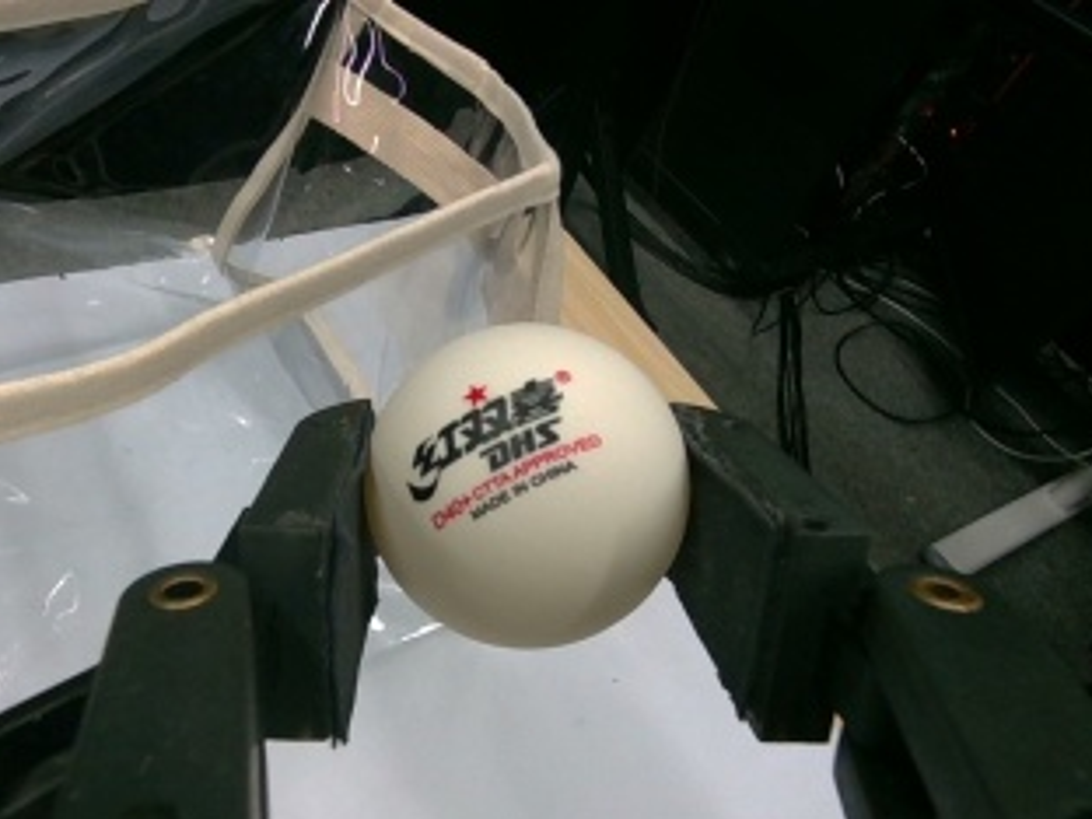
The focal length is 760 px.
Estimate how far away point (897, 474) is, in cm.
135.7
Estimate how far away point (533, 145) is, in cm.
22.8
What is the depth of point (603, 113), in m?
1.370
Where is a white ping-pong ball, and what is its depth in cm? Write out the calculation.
Location: (526, 481)
Endpoints: (528, 323), (528, 645)
Size in the image = 645 - 323 = 322 px
Actual size ≈ 3.9 cm
Distance from the camera = focal length · actual size / size in the image = 760 · 3.9 / 322 = 9.2 cm
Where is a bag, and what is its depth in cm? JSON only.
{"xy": [99, 257], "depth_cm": 40.0}
